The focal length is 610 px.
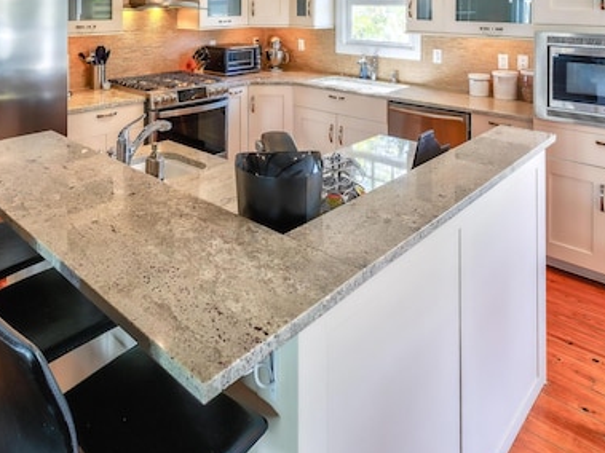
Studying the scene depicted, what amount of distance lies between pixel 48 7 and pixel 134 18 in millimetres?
1826

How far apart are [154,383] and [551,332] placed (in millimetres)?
2558

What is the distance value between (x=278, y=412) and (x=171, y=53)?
4769 mm

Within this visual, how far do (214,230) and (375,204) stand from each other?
431 millimetres

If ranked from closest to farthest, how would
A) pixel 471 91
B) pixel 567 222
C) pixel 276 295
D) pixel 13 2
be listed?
pixel 276 295
pixel 13 2
pixel 567 222
pixel 471 91

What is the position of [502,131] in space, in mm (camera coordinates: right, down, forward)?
(760, -362, 2443)

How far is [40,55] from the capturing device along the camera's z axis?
10.9 ft

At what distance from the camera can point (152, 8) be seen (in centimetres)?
506

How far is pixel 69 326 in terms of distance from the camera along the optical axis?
1459 millimetres

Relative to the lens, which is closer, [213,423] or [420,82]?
[213,423]

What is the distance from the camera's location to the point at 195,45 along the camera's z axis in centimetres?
557

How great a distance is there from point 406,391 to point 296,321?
65 cm

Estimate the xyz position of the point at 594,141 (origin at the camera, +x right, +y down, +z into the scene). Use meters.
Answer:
(1.61, -0.47, 3.58)

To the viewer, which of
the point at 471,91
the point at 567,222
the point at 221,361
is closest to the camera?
the point at 221,361

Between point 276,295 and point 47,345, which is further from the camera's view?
point 47,345

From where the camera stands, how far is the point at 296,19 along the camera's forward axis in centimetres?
543

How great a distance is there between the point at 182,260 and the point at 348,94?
155 inches

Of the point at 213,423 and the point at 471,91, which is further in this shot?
the point at 471,91

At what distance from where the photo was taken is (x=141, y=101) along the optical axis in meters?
4.29

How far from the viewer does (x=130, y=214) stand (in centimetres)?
138

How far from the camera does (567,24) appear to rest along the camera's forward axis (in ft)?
11.6

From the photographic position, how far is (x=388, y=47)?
533 centimetres

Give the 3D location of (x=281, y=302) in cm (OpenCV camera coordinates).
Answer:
(-3, 12, 97)
